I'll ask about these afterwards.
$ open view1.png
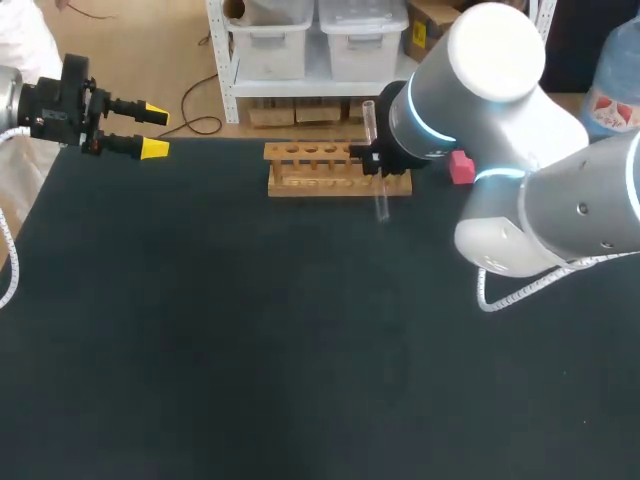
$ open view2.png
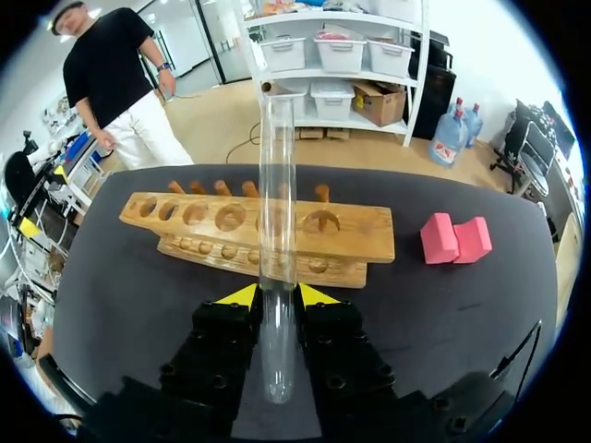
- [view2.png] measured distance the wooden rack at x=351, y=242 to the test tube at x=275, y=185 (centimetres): 5.2
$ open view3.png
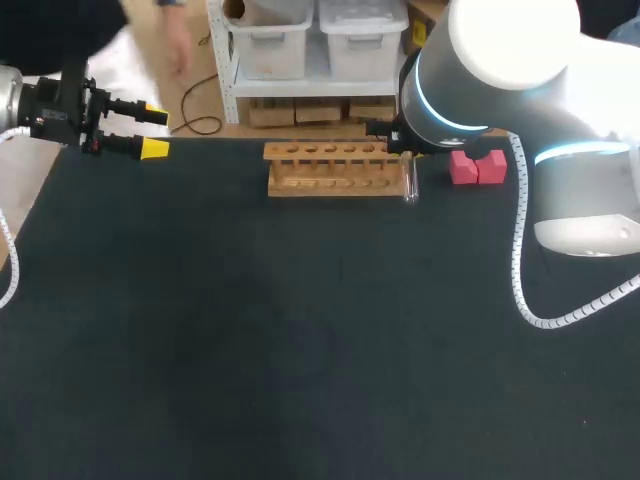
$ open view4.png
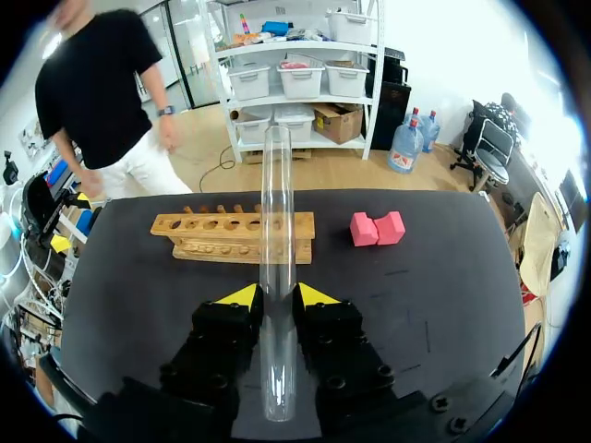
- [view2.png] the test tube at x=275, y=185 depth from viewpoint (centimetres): 10.2
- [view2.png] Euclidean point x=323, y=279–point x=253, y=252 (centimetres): 7.1
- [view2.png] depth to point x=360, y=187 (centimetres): 22.8
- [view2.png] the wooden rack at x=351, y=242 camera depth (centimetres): 10.4
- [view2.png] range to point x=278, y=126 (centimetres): 10.5
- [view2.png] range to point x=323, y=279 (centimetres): 16.6
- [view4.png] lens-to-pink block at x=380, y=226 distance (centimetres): 29.9
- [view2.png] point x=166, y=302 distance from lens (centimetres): 18.0
